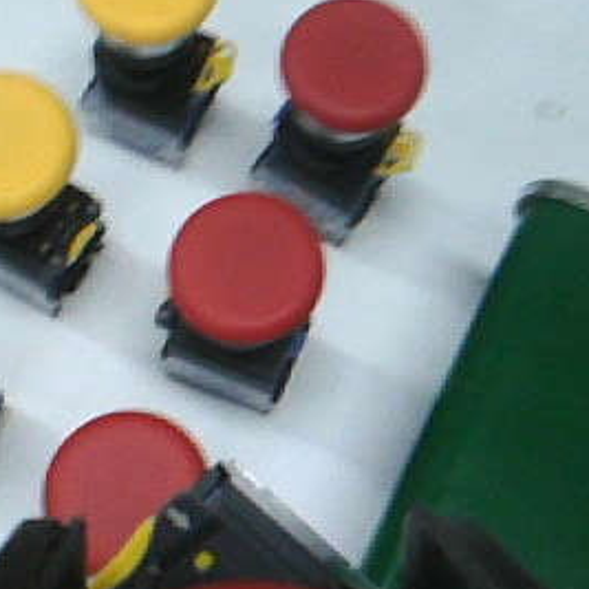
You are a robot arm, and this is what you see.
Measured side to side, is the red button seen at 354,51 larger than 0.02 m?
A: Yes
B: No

A

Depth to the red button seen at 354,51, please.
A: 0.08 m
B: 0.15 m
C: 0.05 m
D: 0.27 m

D

